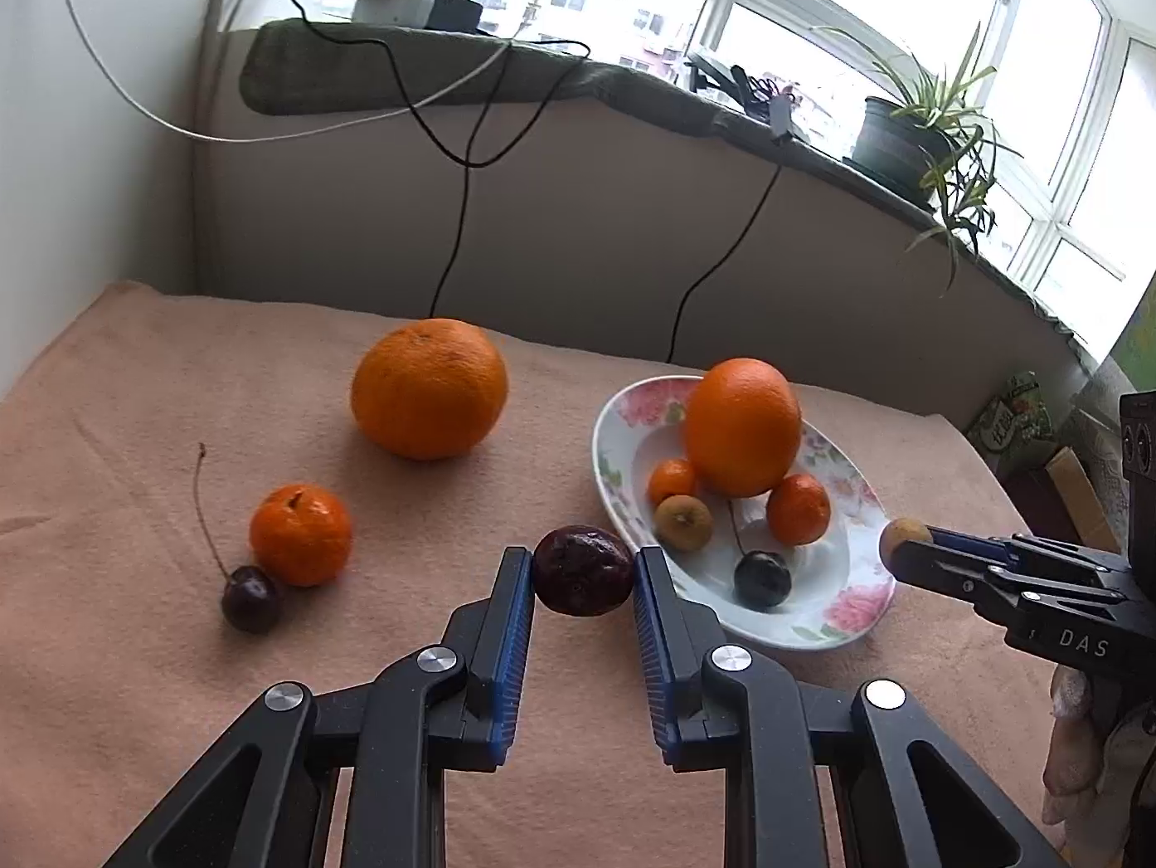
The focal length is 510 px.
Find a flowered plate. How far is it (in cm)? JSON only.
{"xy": [840, 597], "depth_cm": 21.8}
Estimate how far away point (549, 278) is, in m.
0.452
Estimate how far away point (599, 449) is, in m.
0.231
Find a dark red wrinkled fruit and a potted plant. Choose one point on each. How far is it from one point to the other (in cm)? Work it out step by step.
Dark red wrinkled fruit: pixel (582, 567), depth ≈ 10.8 cm
Potted plant: pixel (909, 143), depth ≈ 45.7 cm
Gap in the image plane ≈ 55.2 cm
Depth gap = 45.7 − 10.8 = 34.9 cm
Distance = √(gap in the image plane² + depth gap²) = √(55.2² + 34.9²) = 65.3 cm
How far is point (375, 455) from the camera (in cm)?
22.9
